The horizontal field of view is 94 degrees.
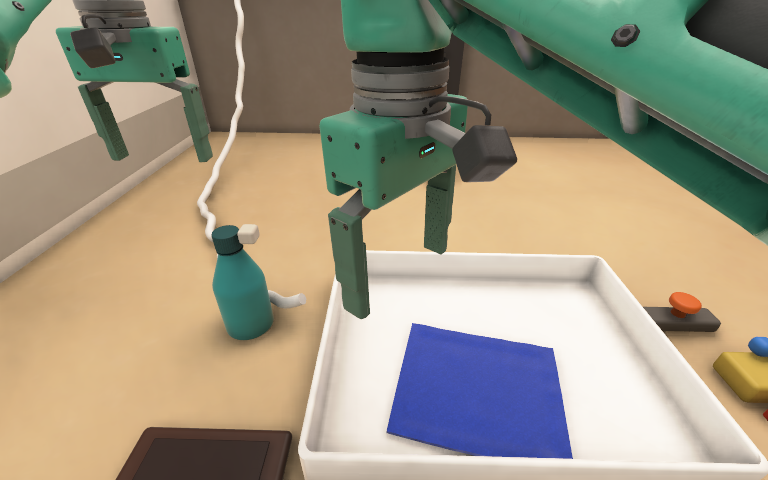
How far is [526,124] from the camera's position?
1.240 meters

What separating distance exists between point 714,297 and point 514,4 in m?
0.704

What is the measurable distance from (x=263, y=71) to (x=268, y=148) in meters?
0.258

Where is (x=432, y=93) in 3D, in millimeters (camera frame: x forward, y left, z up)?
(221, -30, 90)

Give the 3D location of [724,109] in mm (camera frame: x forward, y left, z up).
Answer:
(78, -74, 29)

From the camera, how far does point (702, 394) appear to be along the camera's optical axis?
37.8 centimetres

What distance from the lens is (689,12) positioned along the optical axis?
0.286 ft

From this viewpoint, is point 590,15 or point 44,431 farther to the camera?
point 44,431

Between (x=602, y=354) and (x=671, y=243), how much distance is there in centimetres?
39.6

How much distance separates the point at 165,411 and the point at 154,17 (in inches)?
40.53

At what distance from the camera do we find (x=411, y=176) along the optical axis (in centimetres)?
24.6

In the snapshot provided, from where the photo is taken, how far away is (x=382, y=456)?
12.49 inches

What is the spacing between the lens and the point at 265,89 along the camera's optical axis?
3.921 feet

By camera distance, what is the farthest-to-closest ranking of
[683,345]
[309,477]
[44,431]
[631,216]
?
[631,216], [683,345], [44,431], [309,477]

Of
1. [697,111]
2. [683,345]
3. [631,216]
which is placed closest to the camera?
[697,111]

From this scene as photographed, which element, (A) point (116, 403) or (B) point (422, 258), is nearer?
(A) point (116, 403)

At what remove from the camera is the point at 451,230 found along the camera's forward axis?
0.745m

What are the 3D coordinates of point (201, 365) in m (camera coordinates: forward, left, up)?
(0.464, 0.236, -0.162)

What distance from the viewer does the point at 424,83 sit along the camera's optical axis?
214mm

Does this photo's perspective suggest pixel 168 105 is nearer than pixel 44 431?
No

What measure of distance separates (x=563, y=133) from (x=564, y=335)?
0.980 meters

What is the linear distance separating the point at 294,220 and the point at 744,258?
878mm

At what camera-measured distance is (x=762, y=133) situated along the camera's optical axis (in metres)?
0.075
